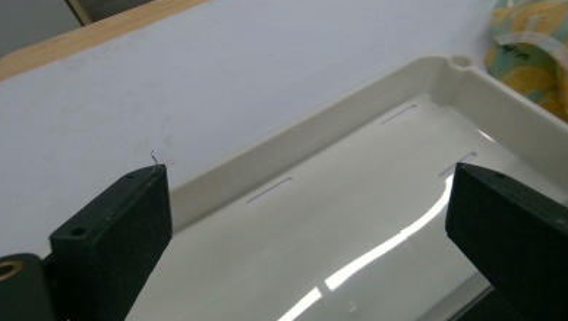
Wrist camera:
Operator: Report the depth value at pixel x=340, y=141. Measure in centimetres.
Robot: 23.3 cm
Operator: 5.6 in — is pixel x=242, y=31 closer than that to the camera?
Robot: no
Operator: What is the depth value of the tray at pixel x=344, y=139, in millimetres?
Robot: 234 mm
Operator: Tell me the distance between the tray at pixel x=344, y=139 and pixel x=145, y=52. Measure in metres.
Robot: 0.215 m
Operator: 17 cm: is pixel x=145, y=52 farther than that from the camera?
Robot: yes
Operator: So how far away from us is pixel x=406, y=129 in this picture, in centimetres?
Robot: 23.6 cm
